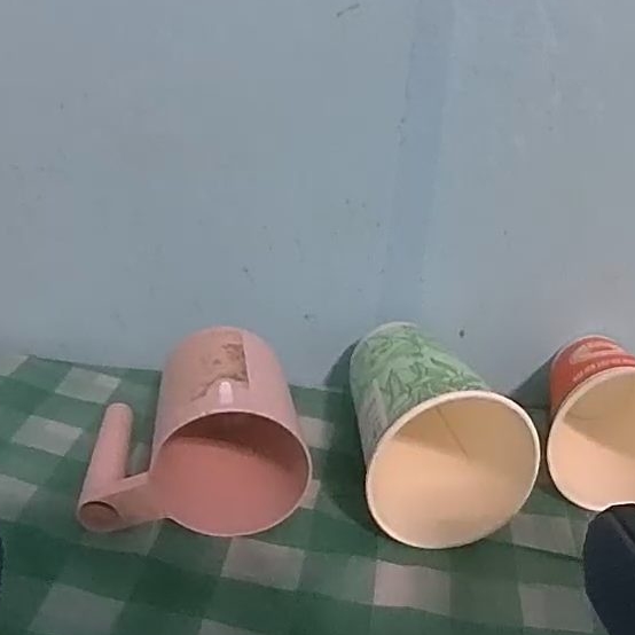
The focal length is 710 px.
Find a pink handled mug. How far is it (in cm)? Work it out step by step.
Position in the image: (233, 468)
Edge pixels: (192, 529), (201, 330)
Size in the image = sqrt((201 - 192)^2 + (529 - 330)^2) = 199 px
Physical size ≈ 10.4 cm
Depth = focal length * physical size / size in the image = 710 * 10.4 / 199 = 37.1 cm
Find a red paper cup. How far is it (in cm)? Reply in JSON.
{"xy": [621, 421], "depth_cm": 39.8}
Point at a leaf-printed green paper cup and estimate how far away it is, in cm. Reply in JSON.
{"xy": [449, 452], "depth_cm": 37.8}
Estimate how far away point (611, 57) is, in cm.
37.5
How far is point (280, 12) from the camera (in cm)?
38.0
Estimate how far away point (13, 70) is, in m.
0.400
